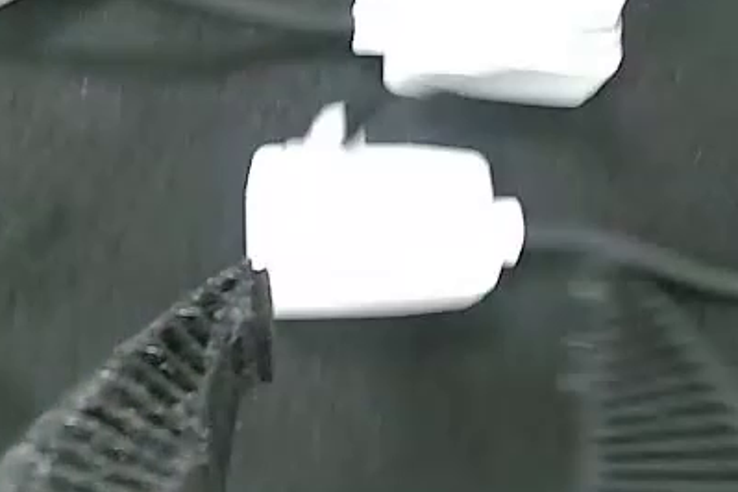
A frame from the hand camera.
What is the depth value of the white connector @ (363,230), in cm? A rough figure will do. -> 16 centimetres.
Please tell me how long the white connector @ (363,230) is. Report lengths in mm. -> 58 millimetres.
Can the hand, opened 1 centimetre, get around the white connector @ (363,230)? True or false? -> False.
